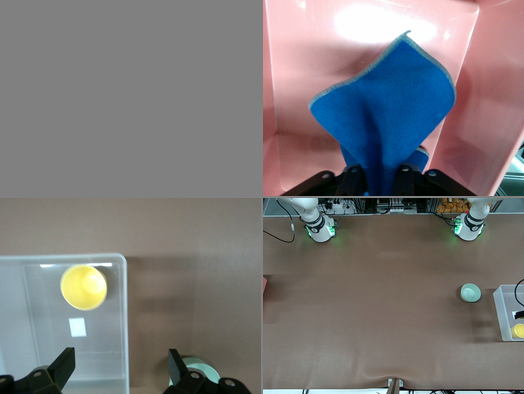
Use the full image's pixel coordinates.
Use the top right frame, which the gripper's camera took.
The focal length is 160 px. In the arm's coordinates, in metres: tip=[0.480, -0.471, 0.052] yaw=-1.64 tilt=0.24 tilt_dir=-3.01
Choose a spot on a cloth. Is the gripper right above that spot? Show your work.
Cloth: pixel (385, 106)
Spot straight below the gripper: (384, 129)
Error right in the image ~ 0.004 m
Error up in the image ~ 0.058 m
Image right, in the arm's axes = (cos(yaw), sin(yaw)) = (cos(-1.64), sin(-1.64)) = (-0.069, -0.998)
Image up, in the arm's axes = (-sin(yaw), cos(yaw)) = (0.998, -0.069)
Move = error right * image right + error up * image up = 0.004 * (-0.069, -0.998) + 0.058 * (0.998, -0.069) = (0.058, -0.008) m
Goal = tip + move = (0.480, -0.471) + (0.058, -0.008) = (0.538, -0.479) m
Distance to move = sqrt(0.058**2 + (-0.008)**2) = 0.059 m
Lined up (within 0.02 m)? 0.059 >= 0.02, so no
